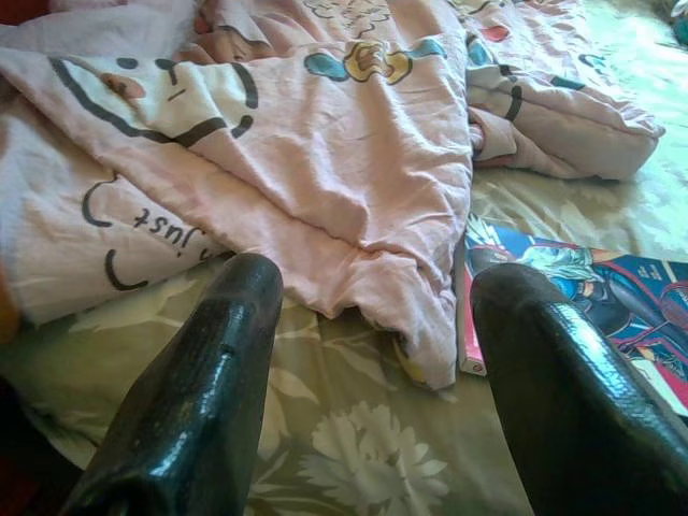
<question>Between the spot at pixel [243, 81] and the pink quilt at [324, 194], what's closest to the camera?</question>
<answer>The pink quilt at [324, 194]</answer>
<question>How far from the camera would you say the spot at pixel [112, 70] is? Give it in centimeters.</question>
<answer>33.9 cm</answer>
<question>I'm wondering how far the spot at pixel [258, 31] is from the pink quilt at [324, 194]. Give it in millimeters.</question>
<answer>335 mm</answer>
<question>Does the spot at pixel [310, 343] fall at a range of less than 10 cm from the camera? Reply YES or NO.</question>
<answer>NO</answer>
